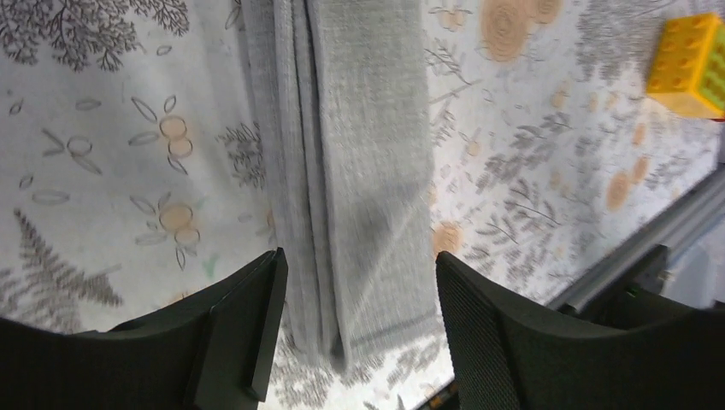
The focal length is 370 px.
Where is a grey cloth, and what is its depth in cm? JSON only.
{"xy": [340, 81], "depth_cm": 16.0}
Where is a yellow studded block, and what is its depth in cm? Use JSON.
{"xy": [686, 84], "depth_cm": 30.4}
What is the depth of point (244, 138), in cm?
16.0
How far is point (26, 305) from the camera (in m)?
0.133
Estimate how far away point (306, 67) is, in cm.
15.4
